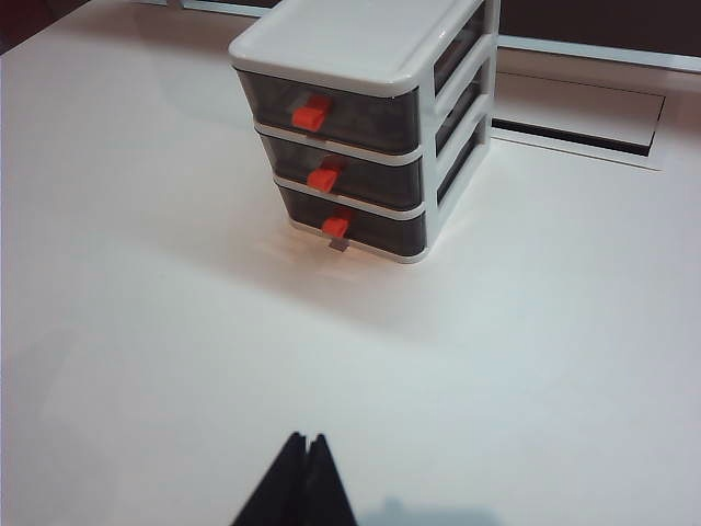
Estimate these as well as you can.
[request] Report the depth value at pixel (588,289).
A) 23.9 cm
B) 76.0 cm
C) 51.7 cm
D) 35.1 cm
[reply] D
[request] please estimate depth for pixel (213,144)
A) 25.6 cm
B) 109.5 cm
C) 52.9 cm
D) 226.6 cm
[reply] C
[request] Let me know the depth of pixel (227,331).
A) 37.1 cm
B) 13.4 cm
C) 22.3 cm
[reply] A
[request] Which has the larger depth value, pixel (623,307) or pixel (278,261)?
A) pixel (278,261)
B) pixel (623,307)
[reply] A
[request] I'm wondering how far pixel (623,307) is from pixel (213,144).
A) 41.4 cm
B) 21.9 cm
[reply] A
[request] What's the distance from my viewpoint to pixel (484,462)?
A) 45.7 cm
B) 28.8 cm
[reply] B
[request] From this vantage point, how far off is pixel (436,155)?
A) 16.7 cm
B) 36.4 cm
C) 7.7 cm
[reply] B
